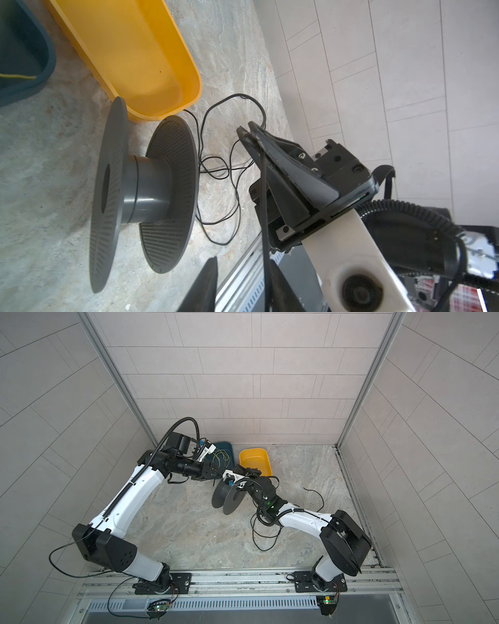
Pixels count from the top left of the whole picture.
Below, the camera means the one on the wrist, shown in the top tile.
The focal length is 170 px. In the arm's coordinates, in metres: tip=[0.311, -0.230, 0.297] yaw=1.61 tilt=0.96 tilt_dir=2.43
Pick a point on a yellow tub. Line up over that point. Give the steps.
Yellow tub: pixel (129, 54)
Going straight down, the gripper lands at: (119, 223)
Offset right in the image: about -0.014 m (as if seen from straight overhead; perspective puts the point's pixel right of the landing spot)
Offset up in the image: about 0.284 m
Image right, in the arm's axes = (cos(yaw), sin(yaw)) = (cos(1.61), sin(1.61)) = (-0.039, 0.999)
Image up, in the arm's axes = (-sin(yaw), cos(yaw)) = (-0.999, -0.039)
Move = offset right * image right + offset up * image up = -0.014 * (-0.039, 0.999) + 0.284 * (-0.999, -0.039) = (-0.283, -0.025) m
Target = tip + move = (0.311, -0.230) + (-0.283, -0.025) = (0.028, -0.255) m
Distance to move = sqrt((-0.283)^2 + (-0.025)^2) = 0.284 m
Lined up before moving (within 0.02 m)? 0.284 >= 0.02, so no
